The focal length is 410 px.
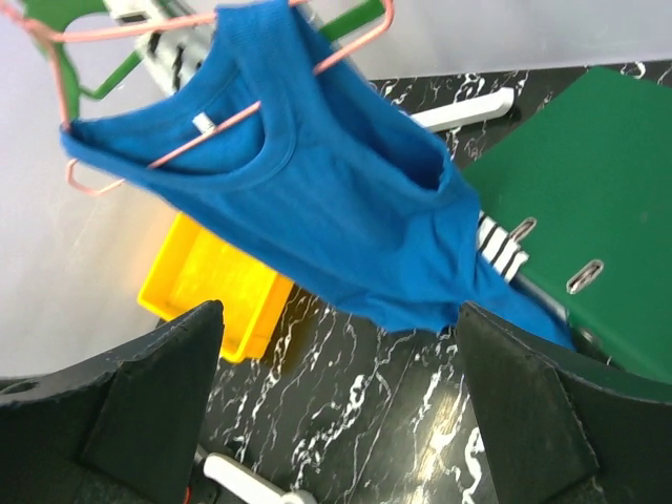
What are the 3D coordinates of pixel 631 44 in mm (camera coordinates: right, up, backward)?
(357, 260, -499)

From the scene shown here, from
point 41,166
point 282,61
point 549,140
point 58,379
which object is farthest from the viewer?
point 41,166

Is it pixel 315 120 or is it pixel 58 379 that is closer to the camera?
pixel 58 379

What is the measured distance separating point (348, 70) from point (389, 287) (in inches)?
11.47

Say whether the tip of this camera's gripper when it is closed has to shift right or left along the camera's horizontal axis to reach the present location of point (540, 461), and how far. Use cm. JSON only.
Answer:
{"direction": "right", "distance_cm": 4.4}

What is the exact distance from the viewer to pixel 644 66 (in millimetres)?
502

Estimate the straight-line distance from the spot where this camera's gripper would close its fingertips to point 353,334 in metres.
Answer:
0.458

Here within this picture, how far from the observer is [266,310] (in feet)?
2.138

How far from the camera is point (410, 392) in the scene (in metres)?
0.517

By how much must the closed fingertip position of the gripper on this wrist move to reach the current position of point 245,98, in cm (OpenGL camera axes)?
(-6.8, 13.5, -15.1)

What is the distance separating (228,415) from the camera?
26.65 inches

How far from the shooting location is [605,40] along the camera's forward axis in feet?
1.662

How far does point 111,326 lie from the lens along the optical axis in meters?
0.851

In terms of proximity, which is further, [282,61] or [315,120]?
[315,120]

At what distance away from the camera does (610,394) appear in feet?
0.212

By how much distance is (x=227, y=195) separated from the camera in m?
0.401

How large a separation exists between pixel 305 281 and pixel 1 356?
61.5 cm

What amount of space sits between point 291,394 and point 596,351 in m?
0.408

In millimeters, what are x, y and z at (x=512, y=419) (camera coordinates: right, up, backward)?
(42, -40, -99)

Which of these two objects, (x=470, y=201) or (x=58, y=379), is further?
(x=470, y=201)

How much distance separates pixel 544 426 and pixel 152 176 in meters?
0.386

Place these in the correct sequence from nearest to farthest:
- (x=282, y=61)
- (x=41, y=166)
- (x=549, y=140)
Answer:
(x=282, y=61) → (x=549, y=140) → (x=41, y=166)

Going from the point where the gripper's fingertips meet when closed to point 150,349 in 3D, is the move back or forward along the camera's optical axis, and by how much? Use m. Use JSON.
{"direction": "back", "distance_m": 0.052}

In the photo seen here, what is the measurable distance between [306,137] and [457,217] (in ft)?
0.695

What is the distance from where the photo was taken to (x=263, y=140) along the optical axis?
0.334 meters

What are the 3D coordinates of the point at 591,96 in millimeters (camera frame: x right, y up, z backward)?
(310, 198, -501)

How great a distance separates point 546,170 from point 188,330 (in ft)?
1.518
